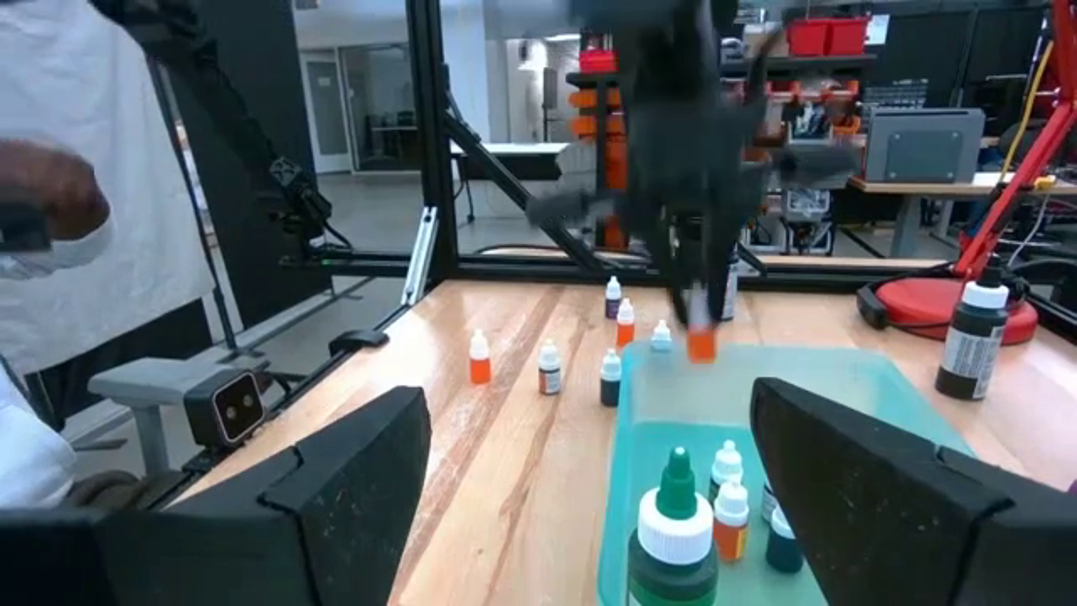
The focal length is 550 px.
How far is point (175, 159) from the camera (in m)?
2.169
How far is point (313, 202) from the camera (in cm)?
78.7
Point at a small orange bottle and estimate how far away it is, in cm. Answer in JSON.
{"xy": [480, 347], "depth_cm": 49.8}
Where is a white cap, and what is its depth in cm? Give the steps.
Location: (731, 504)
Opposite edges: (731, 480), (731, 526)
Size in pixels = 526 - 480 = 46 px
True size ≈ 2.3 cm
Distance = focal length × true size / size in pixels = 550 × 2.3 / 46 = 27.5 cm
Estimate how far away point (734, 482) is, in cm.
30.5
